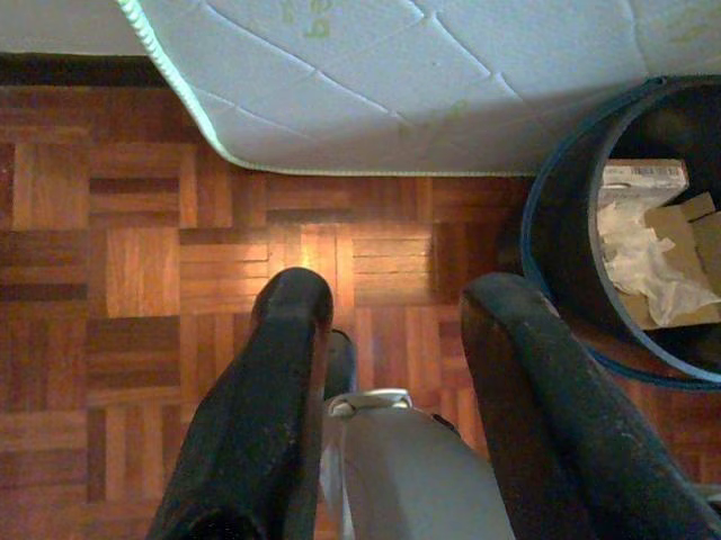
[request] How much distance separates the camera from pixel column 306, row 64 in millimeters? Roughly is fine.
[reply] 363mm
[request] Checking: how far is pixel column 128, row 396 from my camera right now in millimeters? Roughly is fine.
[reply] 619mm
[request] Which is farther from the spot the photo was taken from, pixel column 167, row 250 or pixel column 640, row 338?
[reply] pixel column 167, row 250
